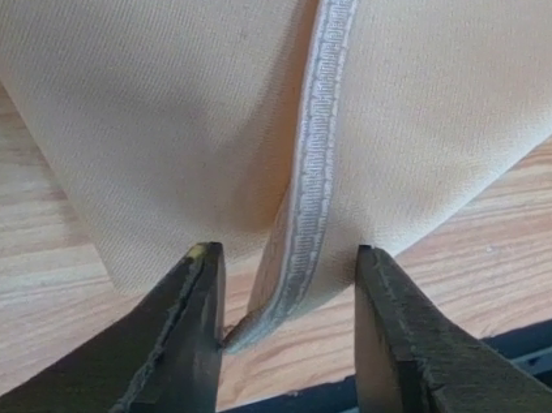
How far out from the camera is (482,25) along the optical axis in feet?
0.571

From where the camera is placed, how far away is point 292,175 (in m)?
0.157

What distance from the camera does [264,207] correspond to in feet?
0.559

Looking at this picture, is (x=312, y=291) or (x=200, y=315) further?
(x=312, y=291)

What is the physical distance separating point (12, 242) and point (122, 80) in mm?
43

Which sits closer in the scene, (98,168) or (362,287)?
(362,287)

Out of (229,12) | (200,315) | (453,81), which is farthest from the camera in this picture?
(453,81)

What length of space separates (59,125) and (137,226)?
1.04 inches

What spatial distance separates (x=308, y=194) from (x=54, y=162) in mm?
47

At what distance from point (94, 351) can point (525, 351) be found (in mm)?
238

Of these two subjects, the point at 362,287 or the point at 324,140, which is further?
the point at 324,140

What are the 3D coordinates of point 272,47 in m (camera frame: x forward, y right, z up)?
(0.158, -0.001, 0.030)

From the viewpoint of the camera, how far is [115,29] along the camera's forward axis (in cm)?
14.5

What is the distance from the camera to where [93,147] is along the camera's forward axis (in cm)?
15.6

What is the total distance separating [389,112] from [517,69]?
3.3cm

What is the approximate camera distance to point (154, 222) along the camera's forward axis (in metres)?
0.167

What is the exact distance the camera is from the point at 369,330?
11.1cm

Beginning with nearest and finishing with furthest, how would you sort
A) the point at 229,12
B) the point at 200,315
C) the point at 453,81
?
the point at 200,315, the point at 229,12, the point at 453,81

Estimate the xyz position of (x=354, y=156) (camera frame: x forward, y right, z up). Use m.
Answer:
(0.163, 0.015, 0.010)

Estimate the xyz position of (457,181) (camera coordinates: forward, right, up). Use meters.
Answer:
(0.175, 0.037, 0.005)

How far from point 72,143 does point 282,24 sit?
0.146 ft

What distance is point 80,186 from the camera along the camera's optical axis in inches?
6.33

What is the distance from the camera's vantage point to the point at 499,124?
0.178 meters
